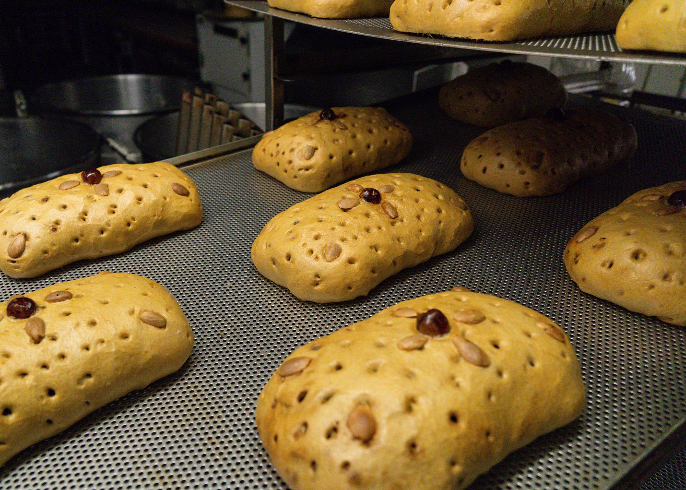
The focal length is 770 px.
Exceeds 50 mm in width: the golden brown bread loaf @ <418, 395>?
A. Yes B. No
A.
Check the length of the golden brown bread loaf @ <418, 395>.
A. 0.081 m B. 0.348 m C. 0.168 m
C.
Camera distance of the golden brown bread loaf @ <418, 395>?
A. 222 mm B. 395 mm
B.
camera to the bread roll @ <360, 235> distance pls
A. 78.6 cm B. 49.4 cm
B.
